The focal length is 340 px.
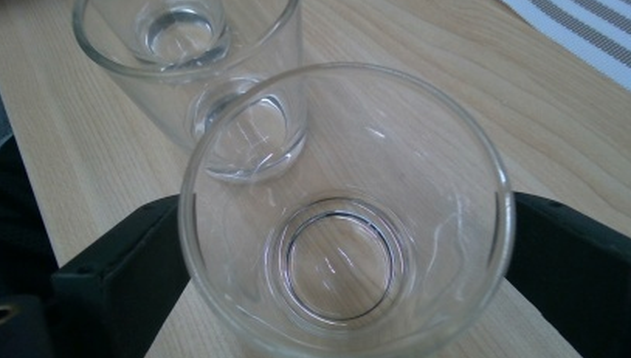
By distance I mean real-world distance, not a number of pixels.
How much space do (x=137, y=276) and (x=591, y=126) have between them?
214 millimetres

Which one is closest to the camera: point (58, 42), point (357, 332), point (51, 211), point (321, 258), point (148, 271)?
point (148, 271)

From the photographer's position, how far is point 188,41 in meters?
0.207

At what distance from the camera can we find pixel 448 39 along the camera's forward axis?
0.207 m

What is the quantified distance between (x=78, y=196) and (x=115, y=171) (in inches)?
0.85

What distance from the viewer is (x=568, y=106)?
7.11 inches

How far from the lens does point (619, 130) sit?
0.172m

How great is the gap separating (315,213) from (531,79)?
0.145 m

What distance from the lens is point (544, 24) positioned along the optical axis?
0.208 metres

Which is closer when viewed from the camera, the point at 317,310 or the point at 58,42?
the point at 317,310

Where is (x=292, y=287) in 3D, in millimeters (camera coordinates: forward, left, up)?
(143, 10, -46)

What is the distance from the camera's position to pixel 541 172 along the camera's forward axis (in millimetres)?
164

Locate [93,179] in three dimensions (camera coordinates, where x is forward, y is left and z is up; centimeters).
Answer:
(17.7, 11.7, 0.0)

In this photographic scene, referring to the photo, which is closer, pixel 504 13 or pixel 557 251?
pixel 557 251

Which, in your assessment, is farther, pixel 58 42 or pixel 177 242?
pixel 58 42

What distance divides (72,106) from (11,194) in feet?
0.316

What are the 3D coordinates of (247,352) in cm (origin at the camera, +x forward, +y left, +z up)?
(13.7, 2.8, -7.1)

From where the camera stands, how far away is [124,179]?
0.176 meters

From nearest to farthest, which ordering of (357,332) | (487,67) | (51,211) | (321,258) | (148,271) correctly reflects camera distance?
(148,271) → (357,332) → (321,258) → (51,211) → (487,67)

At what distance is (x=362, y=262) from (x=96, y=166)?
0.148 m

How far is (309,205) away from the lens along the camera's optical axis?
0.533ft

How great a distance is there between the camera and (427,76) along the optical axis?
19.5 cm

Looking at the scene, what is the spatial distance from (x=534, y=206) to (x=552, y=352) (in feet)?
0.309
